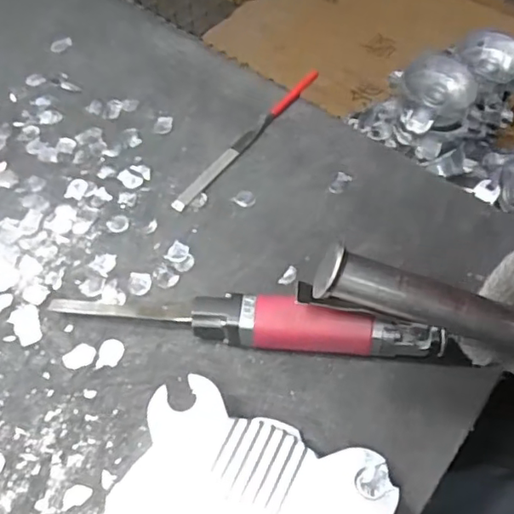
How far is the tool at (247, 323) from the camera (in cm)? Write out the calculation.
Opposite edges: (48, 308), (445, 334)
Physical size across the line of sight ≈ 25.1 cm
Size in the image = √((445 − 48)² + (334 − 308)²) = 398 px
Focal length ≈ 580 px
Distance = focal length × physical size / size in the image = 580 × 25.1 / 398 = 36.6 cm
